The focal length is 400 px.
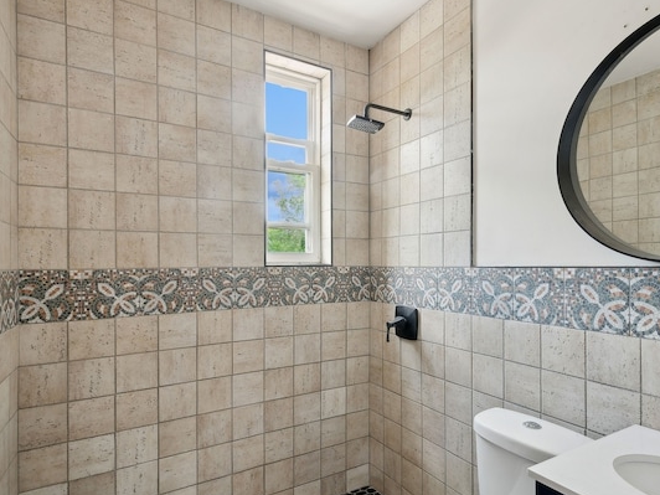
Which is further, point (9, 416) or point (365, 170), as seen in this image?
point (365, 170)

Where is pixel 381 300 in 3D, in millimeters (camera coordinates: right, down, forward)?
(295, 304, 2244)

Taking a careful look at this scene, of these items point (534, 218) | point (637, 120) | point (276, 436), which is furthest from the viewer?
point (276, 436)

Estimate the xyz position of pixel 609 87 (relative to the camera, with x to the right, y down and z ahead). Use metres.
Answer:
(0.87, -0.50, 1.21)

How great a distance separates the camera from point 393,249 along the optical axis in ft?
7.09

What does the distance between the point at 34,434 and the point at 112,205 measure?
0.95 m

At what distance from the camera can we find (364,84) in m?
2.40

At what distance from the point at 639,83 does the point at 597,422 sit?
1045 mm

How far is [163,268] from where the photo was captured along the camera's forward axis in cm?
185

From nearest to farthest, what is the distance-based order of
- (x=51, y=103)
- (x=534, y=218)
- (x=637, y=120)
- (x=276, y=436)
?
(x=637, y=120) < (x=534, y=218) < (x=51, y=103) < (x=276, y=436)

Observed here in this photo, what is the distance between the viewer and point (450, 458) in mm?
1741

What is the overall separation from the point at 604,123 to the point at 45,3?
2.12 m

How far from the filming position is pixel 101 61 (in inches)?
69.9

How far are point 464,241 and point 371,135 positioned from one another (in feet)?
3.17

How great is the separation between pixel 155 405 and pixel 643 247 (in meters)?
1.95

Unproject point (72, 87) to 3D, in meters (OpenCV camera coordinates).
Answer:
(-1.04, -0.65, 1.73)

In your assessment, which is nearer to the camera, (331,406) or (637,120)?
(637,120)

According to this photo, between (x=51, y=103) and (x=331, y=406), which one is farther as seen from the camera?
(x=331, y=406)

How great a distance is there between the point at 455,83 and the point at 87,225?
5.58 ft

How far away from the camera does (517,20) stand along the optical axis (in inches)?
60.1

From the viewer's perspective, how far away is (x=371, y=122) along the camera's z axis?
1892 millimetres

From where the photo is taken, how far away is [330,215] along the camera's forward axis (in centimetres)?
226

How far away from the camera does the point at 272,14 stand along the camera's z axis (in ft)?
6.93
